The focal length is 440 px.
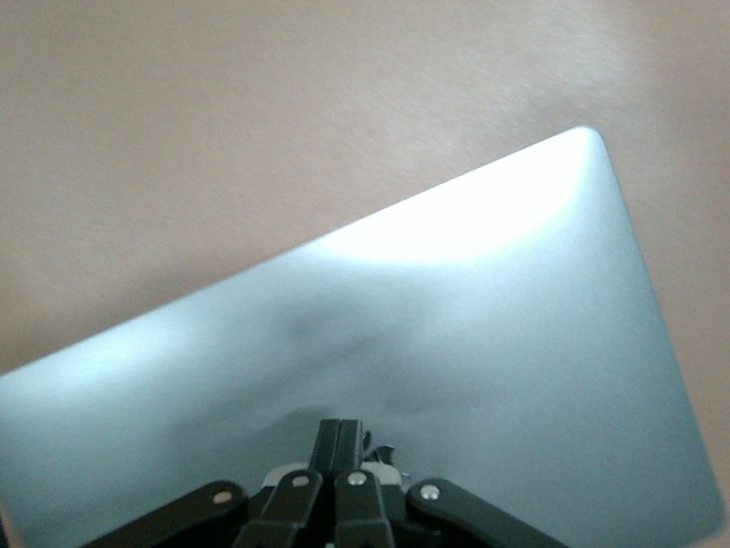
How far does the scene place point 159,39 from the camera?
0.181 m

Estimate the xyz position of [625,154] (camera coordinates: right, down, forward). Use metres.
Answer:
(0.116, -0.056, 0.197)

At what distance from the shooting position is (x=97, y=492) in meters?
0.193

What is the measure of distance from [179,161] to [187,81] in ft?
0.108

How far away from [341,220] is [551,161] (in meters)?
0.096

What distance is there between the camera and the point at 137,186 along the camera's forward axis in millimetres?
186

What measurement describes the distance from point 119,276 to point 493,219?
0.164 metres

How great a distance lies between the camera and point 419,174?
19.3 centimetres

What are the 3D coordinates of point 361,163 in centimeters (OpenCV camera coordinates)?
(-0.3, -5.0, 19.1)

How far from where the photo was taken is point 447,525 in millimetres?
98

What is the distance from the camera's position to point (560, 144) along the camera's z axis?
193mm

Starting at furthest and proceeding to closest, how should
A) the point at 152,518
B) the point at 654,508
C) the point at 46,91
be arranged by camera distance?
the point at 654,508
the point at 46,91
the point at 152,518

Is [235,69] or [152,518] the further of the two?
[235,69]

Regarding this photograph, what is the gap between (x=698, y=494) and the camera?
0.214 m

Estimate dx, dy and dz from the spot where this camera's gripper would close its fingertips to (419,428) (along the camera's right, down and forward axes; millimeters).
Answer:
(33, 5, 35)

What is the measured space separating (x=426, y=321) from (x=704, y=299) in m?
0.134

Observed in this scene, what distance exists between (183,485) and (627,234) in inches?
9.01

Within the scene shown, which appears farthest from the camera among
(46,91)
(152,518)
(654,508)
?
(654,508)

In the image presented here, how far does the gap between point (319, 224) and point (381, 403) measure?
0.275ft

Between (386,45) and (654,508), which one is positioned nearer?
(386,45)

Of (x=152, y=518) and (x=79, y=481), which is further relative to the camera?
(x=79, y=481)

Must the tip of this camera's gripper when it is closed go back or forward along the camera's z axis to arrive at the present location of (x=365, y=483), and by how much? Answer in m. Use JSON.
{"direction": "back", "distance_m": 0.049}

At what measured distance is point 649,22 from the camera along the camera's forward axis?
192mm

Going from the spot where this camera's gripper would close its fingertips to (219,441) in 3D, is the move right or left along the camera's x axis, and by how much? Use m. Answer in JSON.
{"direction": "left", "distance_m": 0.055}

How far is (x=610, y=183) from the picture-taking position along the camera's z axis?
0.195 metres

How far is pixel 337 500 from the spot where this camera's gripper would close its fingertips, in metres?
0.057

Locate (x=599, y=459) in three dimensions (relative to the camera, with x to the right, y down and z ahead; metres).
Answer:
(0.109, 0.085, 0.208)
